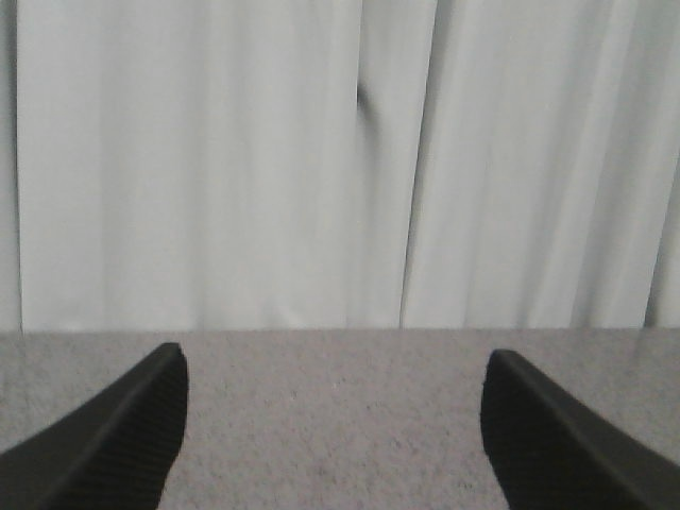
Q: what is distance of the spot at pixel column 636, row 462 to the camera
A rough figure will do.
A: 0.07 metres
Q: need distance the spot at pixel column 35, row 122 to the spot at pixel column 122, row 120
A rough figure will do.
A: 0.08 metres
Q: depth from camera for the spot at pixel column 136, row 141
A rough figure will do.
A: 0.53 metres
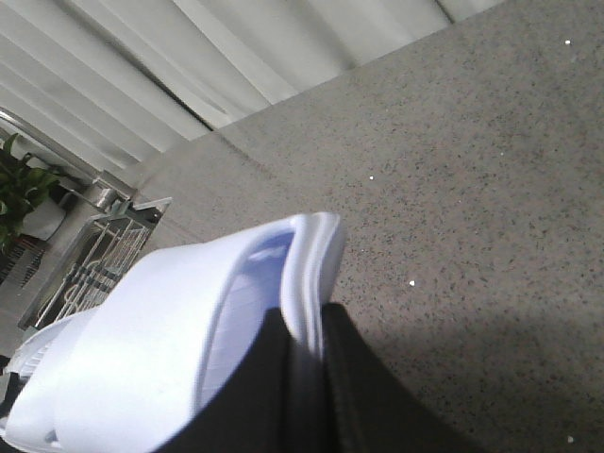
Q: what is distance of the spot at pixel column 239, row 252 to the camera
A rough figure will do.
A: 0.14 metres
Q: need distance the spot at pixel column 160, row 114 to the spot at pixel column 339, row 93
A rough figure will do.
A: 0.51 metres
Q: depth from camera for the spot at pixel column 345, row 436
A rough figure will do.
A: 0.06 metres
